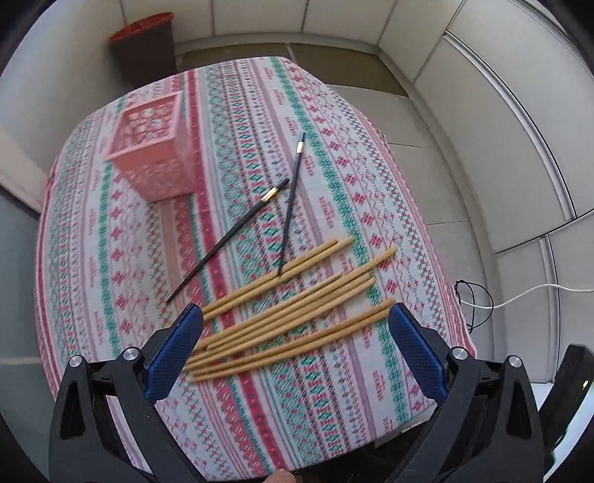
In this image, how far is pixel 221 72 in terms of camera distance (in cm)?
30.9

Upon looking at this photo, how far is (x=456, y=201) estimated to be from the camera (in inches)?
25.73

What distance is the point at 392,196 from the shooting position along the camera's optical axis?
11.39 inches

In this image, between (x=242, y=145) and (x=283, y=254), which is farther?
(x=242, y=145)

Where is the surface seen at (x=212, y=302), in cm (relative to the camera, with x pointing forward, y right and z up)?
(21.9, -8.7, -6.1)

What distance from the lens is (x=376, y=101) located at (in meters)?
0.742

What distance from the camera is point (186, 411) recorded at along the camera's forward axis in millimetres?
178

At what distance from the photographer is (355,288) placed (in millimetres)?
242

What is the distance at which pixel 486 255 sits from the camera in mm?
567

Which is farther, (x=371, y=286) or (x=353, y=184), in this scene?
(x=353, y=184)

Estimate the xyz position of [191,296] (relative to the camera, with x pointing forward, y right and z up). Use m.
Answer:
(0.219, -0.111, -0.056)

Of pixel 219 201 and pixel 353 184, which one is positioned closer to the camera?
pixel 219 201

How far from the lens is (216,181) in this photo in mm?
260

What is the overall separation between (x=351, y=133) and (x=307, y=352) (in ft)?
0.999

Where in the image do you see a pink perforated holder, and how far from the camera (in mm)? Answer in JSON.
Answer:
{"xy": [153, 148], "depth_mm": 161}

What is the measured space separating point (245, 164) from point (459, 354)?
282 mm

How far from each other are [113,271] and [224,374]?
179 millimetres

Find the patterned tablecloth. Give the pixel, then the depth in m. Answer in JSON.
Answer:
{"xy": [335, 390], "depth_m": 0.210}

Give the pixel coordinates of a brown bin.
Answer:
(146, 45)

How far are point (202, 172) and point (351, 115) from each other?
251 millimetres
